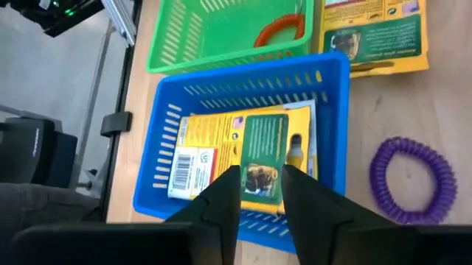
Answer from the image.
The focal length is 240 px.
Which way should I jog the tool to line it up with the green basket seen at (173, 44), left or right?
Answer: Left
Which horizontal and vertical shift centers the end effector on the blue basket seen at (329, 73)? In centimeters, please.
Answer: Right by 4.7 centimeters, up by 3.9 centimeters
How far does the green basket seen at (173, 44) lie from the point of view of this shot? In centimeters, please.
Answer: Roughly 24.3 centimeters
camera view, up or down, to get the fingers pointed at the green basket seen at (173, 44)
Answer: Up
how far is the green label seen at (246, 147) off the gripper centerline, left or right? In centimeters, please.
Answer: Left by 0.4 centimeters
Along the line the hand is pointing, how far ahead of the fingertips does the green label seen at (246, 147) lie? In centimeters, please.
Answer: Roughly 6.2 centimeters
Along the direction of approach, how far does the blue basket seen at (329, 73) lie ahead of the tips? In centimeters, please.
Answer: Roughly 5.6 centimeters
